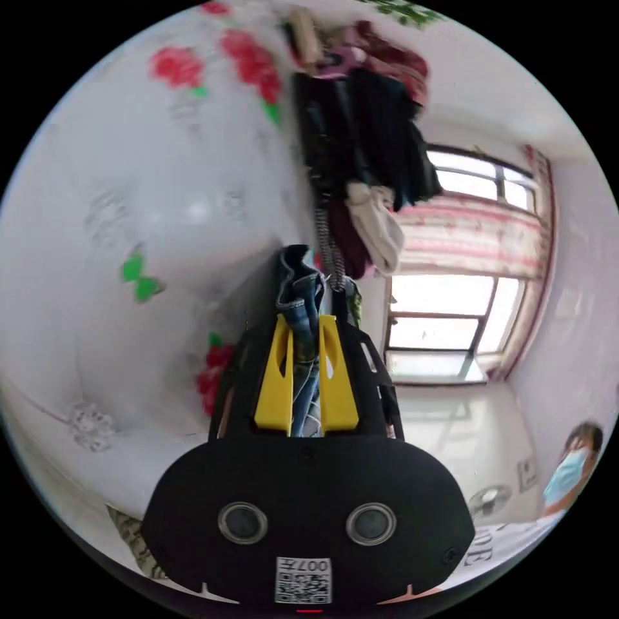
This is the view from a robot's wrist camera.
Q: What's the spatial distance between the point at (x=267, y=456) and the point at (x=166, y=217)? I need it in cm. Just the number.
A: 15.3
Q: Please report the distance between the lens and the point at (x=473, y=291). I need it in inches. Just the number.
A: 65.3
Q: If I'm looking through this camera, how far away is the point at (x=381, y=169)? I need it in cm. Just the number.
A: 31.0
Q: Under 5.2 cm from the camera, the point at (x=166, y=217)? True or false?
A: false
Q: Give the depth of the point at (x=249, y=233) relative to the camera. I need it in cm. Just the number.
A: 19.6
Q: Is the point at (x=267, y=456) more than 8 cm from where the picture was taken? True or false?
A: false
